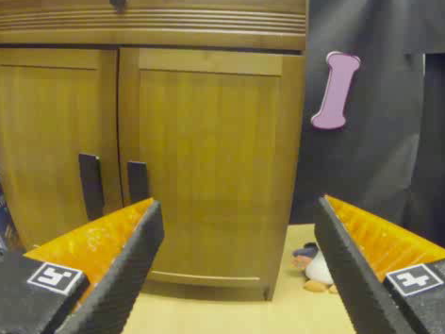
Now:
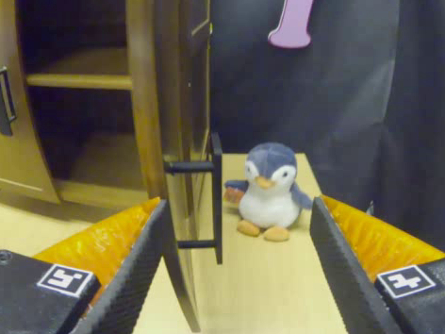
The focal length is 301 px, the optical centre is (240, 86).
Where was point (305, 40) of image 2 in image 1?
[342, 121]
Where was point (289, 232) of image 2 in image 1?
hidden
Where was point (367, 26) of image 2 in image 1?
[395, 104]
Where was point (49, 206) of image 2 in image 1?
hidden
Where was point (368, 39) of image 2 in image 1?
[395, 115]
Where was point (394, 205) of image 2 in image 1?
hidden
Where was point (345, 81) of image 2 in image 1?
[375, 154]
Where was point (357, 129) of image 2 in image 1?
[385, 195]
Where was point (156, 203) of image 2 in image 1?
on the gripper
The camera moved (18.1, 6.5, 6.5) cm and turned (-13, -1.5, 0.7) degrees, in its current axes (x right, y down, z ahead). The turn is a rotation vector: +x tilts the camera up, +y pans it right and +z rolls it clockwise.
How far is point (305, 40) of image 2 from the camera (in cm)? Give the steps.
Same point in image 1: (342, 121)
Lens distortion: too large to triangulate
Estimated depth ≈ 97.1 cm
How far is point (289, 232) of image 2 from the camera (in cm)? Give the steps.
Same point in image 1: hidden, so can't triangulate
Estimated depth ≈ 58.4 cm
